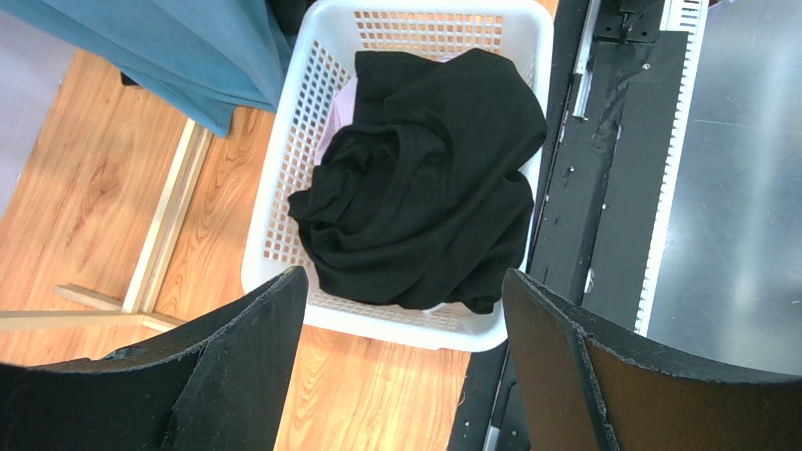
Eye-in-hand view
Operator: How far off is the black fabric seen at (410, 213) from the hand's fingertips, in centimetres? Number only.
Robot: 18.9
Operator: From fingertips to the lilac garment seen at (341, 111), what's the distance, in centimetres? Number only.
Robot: 35.6
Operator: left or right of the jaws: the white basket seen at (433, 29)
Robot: right
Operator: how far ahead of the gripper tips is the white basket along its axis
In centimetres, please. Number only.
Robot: 38.2
